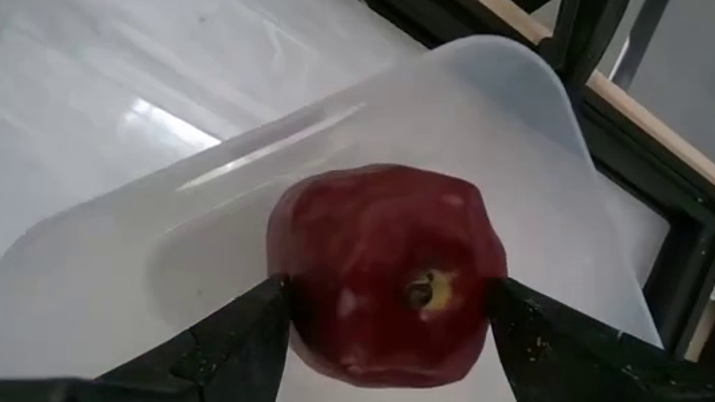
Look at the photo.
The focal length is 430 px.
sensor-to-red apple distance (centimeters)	9.8
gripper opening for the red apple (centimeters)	5.8
